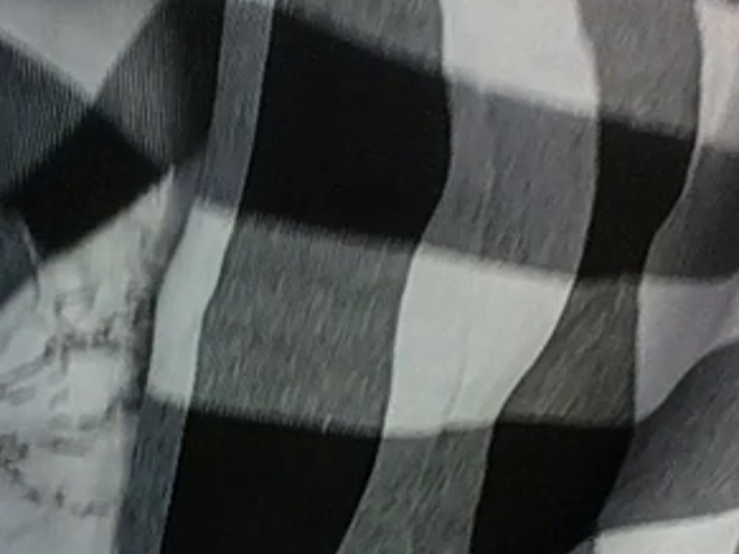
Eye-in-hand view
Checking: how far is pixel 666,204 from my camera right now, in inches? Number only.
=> 7.9
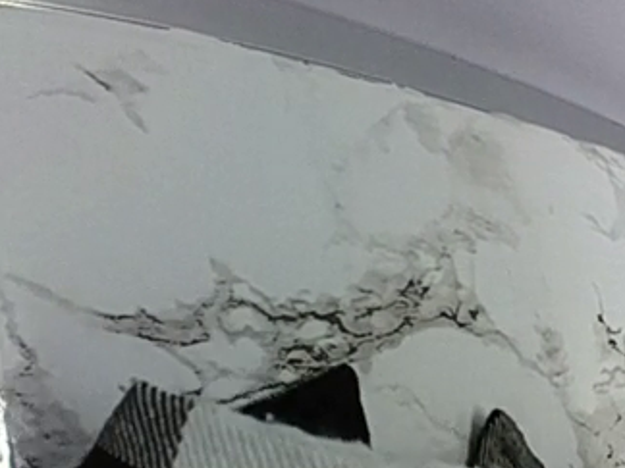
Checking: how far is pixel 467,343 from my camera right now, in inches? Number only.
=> 6.5
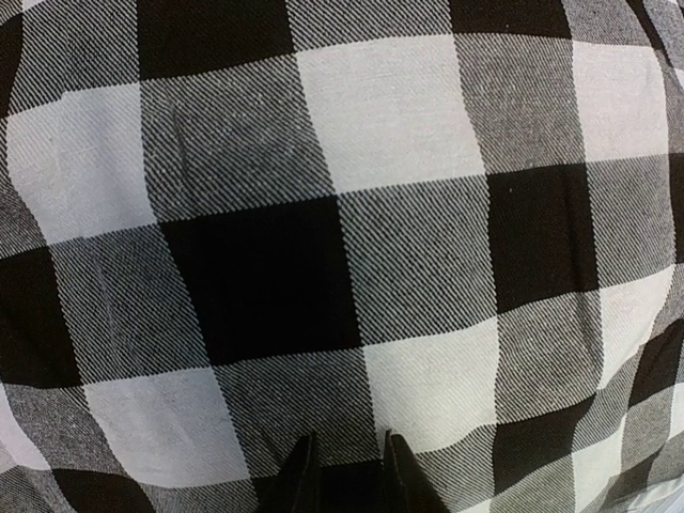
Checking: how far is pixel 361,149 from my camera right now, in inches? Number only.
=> 3.3
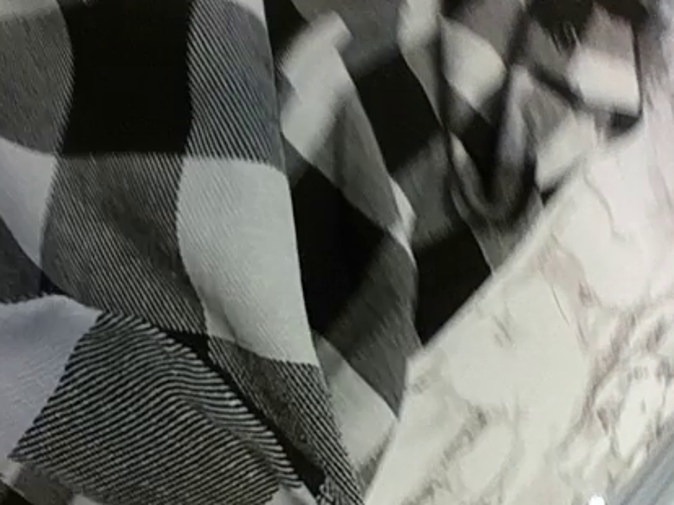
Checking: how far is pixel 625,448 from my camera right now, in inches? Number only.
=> 11.1
